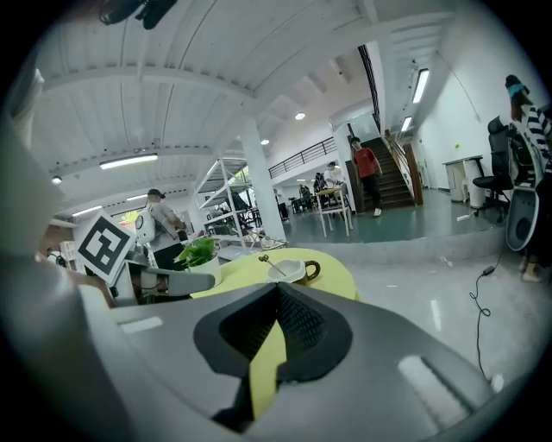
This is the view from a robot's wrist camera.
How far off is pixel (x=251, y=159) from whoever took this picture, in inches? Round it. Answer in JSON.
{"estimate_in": 80}
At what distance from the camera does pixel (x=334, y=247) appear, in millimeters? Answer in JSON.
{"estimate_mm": 1634}
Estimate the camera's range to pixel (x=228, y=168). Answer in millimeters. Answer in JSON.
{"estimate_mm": 2199}
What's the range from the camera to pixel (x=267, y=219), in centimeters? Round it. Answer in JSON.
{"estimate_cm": 210}
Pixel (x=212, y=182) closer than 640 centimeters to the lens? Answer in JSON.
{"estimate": true}
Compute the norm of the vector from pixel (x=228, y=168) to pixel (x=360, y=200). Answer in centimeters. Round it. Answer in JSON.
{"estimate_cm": 285}
